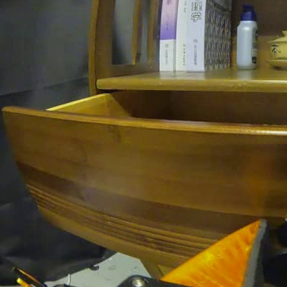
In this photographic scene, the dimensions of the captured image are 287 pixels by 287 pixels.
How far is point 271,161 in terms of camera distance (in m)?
0.119

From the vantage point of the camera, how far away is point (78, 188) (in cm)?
21.0

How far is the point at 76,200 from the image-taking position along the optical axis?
0.718 ft

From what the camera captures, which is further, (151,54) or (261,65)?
(261,65)

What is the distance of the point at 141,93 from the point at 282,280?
343mm

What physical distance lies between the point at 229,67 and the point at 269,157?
47.8cm

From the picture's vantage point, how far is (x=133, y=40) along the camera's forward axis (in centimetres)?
42.6

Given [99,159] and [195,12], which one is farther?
[195,12]

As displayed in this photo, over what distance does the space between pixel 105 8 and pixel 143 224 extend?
30.2cm

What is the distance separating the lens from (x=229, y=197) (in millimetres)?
141

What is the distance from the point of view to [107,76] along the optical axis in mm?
376

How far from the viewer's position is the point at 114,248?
0.700 ft

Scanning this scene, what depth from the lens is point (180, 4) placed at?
43.0cm

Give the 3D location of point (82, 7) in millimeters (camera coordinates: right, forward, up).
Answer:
(-299, 905, 531)

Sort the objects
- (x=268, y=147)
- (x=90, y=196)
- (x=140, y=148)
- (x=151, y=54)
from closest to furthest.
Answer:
(x=268, y=147)
(x=140, y=148)
(x=90, y=196)
(x=151, y=54)

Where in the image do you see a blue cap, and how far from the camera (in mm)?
[248,13], 422 mm

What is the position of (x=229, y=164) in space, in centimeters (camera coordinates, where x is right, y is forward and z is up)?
(4.3, 13.2, -1.2)

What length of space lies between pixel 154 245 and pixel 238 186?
0.092 metres

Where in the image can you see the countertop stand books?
(196, 12)
